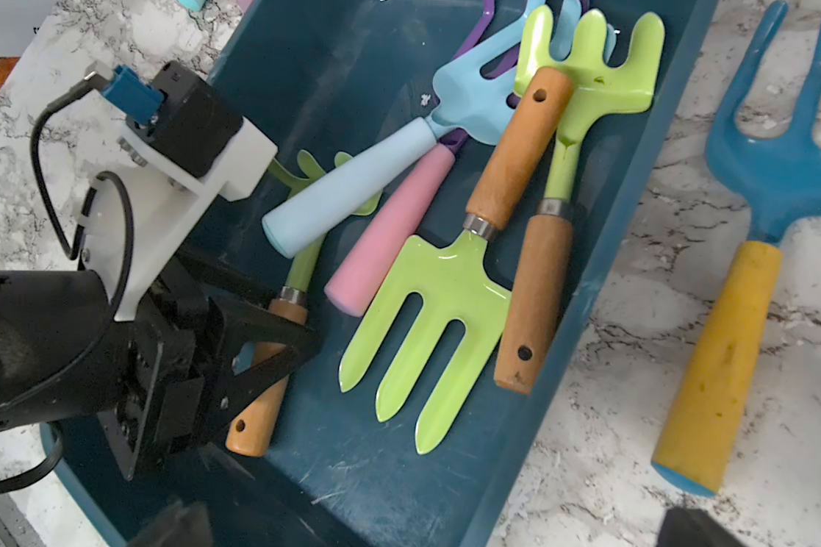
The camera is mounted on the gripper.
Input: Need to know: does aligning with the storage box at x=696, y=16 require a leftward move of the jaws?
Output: No.
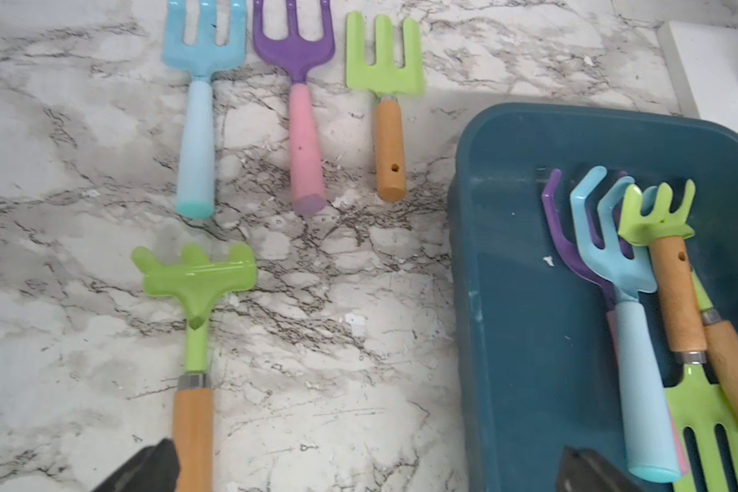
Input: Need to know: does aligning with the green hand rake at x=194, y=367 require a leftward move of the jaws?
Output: Yes.
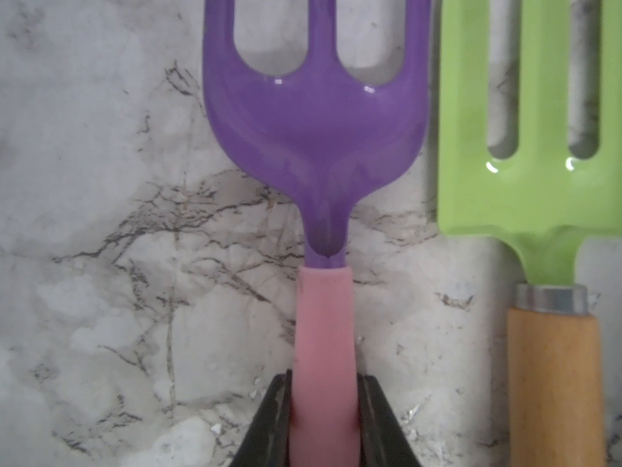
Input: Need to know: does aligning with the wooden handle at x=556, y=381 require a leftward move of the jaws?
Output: No.
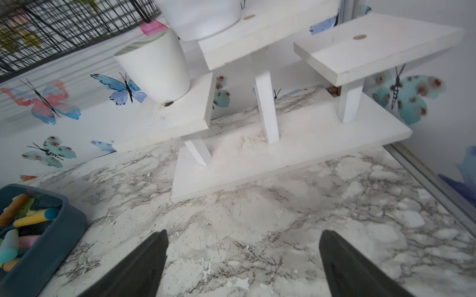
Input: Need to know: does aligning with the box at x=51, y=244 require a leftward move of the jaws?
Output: Yes.
